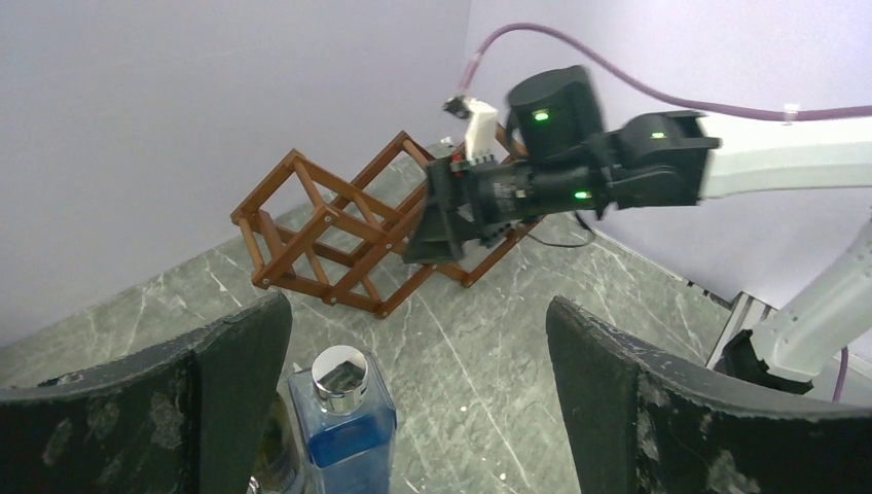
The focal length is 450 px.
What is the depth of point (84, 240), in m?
0.588
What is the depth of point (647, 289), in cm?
79.0
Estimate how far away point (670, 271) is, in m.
0.861
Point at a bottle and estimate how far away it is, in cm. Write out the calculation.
Location: (343, 403)
Edge pixels: (300, 432), (395, 412)
Span in the image = sqrt((395 - 300)^2 + (432 - 412)^2) = 97 px
Real span ≈ 6.0 cm
Depth = focal length * real span / span in the image = 450 * 6.0 / 97 = 27.8 cm
